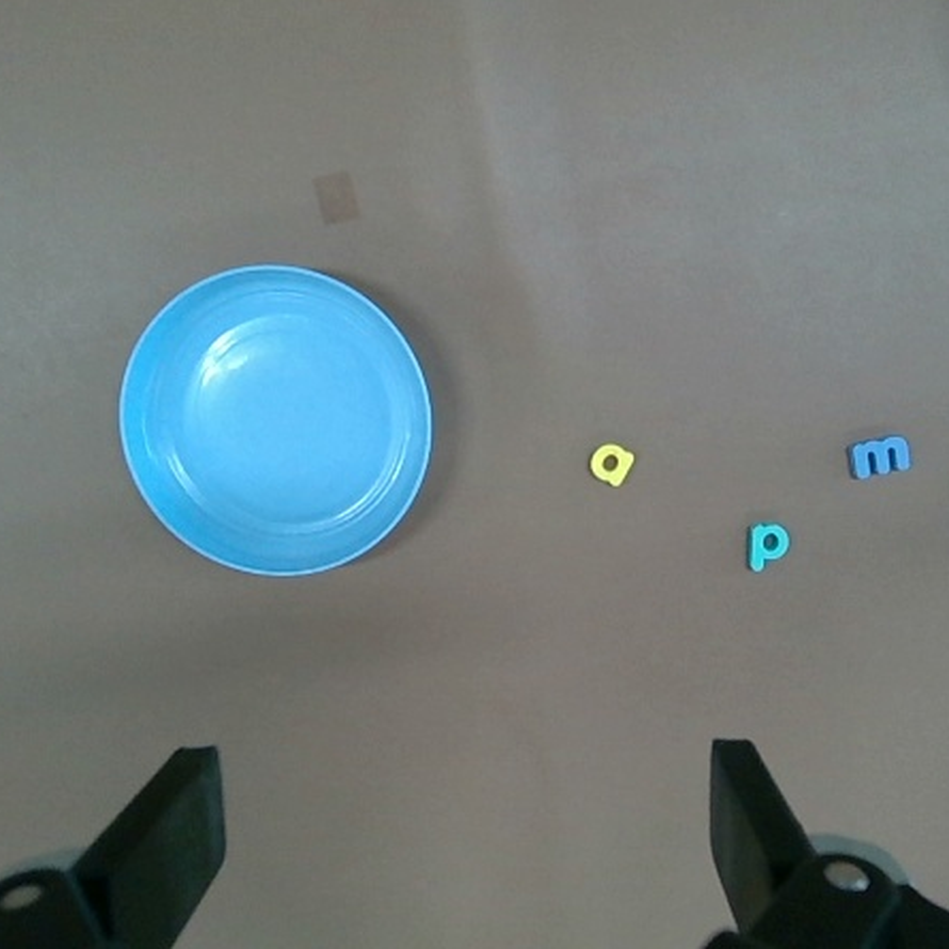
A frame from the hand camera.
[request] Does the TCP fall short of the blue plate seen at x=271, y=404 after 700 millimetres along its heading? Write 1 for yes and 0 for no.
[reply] 0
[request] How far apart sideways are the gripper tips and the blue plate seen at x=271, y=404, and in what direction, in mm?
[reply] left: 154 millimetres
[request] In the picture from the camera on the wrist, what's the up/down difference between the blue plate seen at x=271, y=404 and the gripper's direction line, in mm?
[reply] up: 57 millimetres
